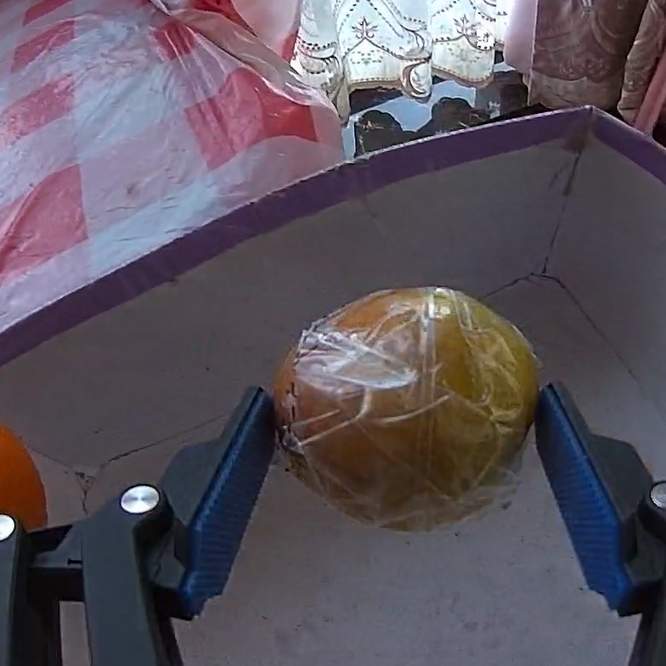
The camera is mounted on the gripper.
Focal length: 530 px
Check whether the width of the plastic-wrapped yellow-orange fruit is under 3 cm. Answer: no
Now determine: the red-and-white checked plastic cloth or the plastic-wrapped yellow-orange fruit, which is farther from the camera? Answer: the red-and-white checked plastic cloth
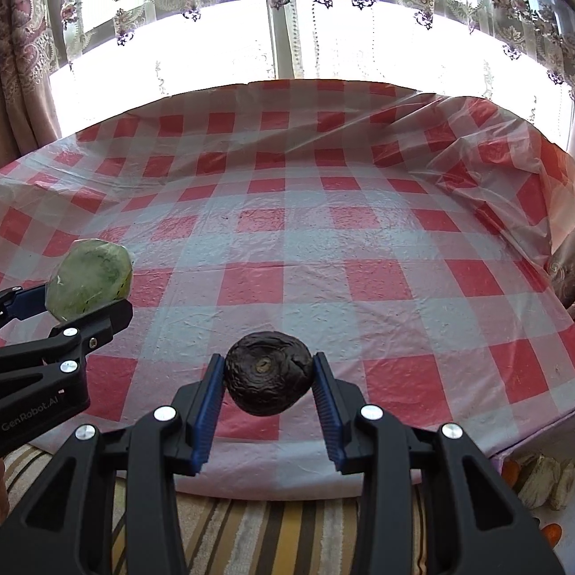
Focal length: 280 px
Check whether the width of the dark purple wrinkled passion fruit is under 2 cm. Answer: no
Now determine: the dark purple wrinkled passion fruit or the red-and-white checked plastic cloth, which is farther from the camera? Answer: the red-and-white checked plastic cloth
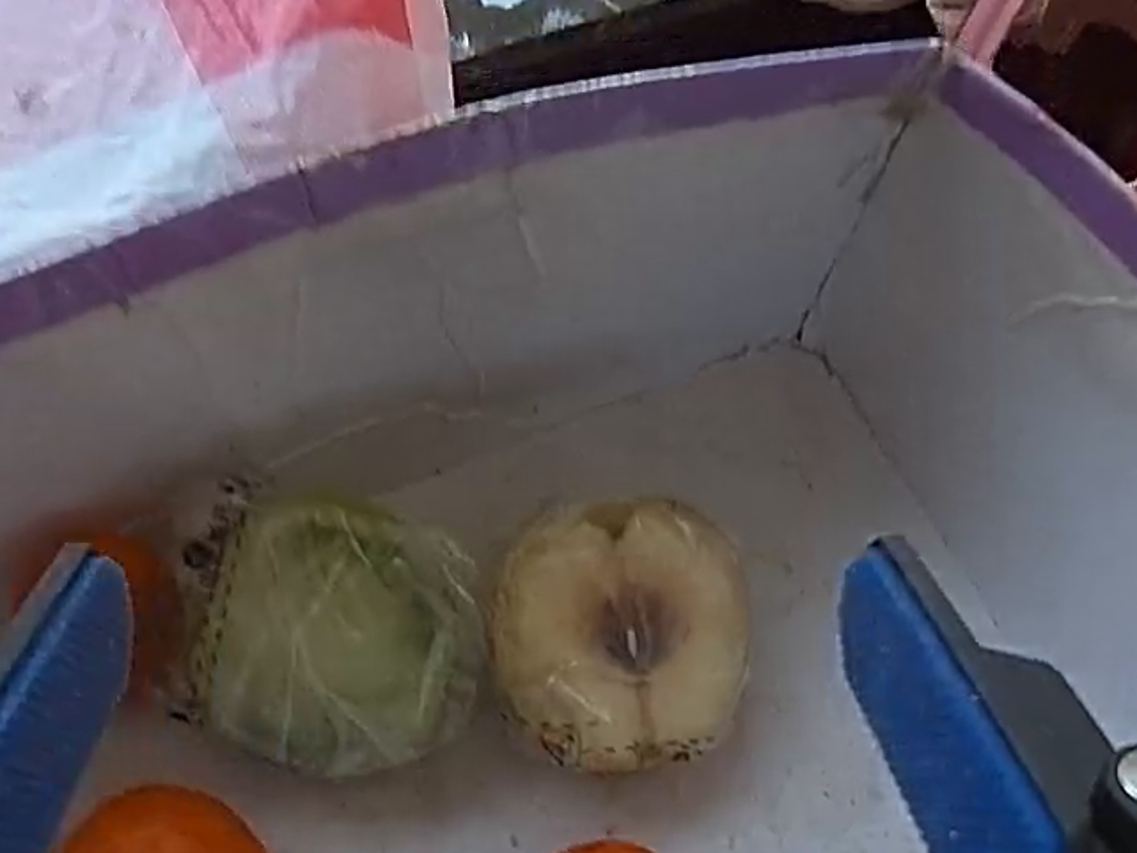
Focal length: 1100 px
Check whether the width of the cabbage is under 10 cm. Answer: yes
